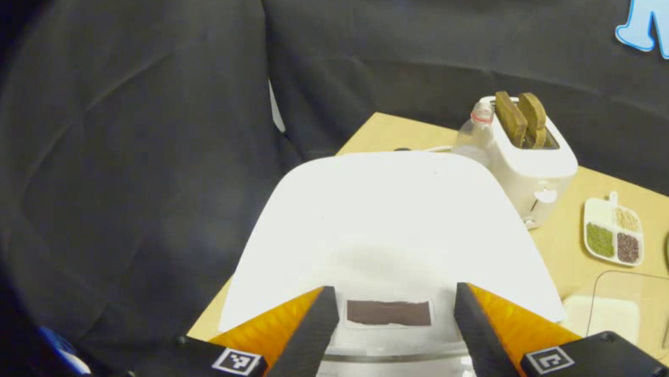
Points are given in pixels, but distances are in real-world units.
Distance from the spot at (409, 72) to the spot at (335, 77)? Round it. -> 7 inches or so.
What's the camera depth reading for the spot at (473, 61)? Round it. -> Depth: 16 inches.
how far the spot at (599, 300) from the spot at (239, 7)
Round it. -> That's roughly 41 inches.
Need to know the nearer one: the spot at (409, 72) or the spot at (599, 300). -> The spot at (599, 300) is closest.
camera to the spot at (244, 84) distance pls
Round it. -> 27 inches.
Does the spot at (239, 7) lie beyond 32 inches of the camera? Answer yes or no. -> no
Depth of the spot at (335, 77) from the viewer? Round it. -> Around 23 inches.
